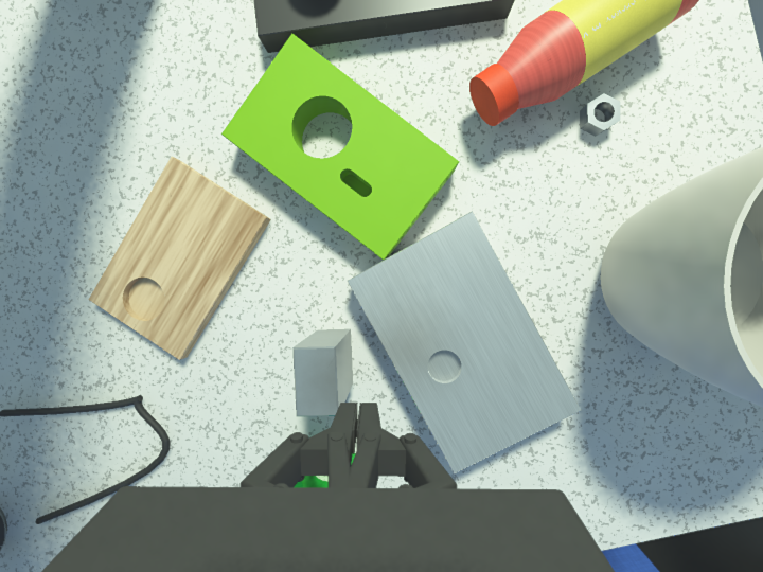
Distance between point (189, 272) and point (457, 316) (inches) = 7.0
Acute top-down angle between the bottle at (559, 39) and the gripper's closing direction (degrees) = 33
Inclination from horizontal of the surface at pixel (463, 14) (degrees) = 90
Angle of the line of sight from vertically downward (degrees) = 4
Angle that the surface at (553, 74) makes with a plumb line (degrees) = 46
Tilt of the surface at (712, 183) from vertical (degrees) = 4
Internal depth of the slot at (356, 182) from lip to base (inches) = 0.5
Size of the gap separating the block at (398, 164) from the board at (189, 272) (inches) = 1.0
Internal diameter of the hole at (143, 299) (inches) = 1.2
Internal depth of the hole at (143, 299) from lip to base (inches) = 0.2
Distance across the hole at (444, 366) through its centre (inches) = 0.8
